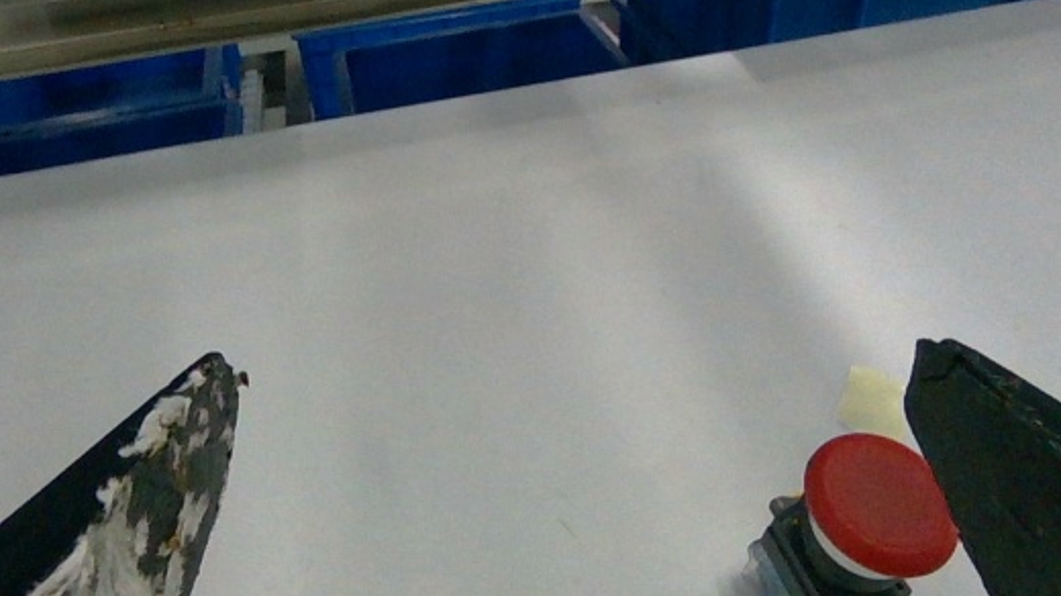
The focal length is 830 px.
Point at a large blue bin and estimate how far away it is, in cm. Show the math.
Pixel: (351, 56)
Edges: (307, 77), (599, 28)
Size in the image = sqrt((599 - 307)**2 + (77 - 28)**2) = 296 px
Real size ~ 36.7 cm
Depth = focal length * real size / size in the image = 830 * 36.7 / 296 = 102.9 cm
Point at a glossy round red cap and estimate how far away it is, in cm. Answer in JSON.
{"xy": [878, 501], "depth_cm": 20.6}
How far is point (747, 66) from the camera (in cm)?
48.0
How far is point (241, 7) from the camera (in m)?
0.363
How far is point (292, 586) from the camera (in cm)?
26.6
